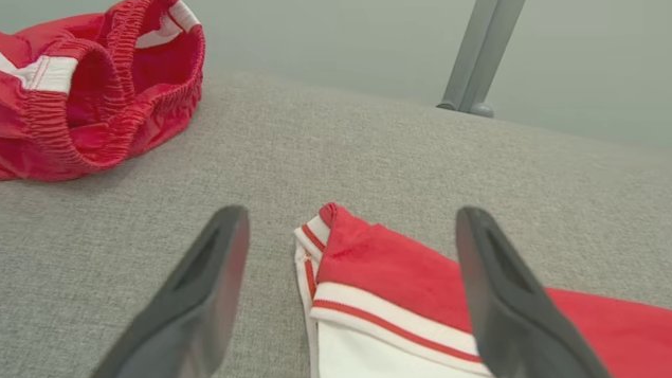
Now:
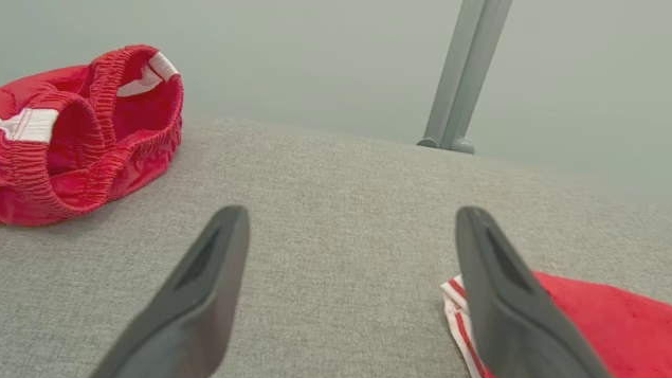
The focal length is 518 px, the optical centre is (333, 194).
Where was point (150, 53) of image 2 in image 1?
[171, 1]
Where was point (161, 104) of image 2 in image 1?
[181, 56]
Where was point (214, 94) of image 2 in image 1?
[228, 50]
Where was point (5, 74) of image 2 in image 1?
[14, 24]
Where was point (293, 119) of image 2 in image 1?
[309, 78]
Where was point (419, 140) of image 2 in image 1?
[439, 103]
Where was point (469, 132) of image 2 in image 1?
[489, 96]
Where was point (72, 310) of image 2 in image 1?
[94, 270]
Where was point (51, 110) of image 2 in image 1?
[69, 58]
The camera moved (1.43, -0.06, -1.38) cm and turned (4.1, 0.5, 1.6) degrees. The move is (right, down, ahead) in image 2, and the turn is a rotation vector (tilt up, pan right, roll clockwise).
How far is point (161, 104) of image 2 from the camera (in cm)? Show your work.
In image 1: (181, 56)
Lens distortion: small
With the camera's turn undone = (181, 56) rotated by (-4.1, -0.5, -1.6) degrees = (175, 99)
Shift in x = 175 - 161 = 14 px
Pixels from centre = 175 - 333 = -158 px
Depth = (focal length · move right - pixels from centre · move ahead) / shift = (518 · 1.43 - (-158) · (-1.38)) / 14 = (740.74 - 218.04) / 14 = 522.7 / 14 = 37.3 cm
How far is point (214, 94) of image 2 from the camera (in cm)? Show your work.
In image 1: (228, 50)
Lens distortion: small
With the camera's turn undone = (228, 50) rotated by (-4.1, -0.5, -1.6) degrees = (222, 92)
Shift in x = 222 - 214 = 8 px, too small to triangulate
Estimated depth ≈ 77.3 cm
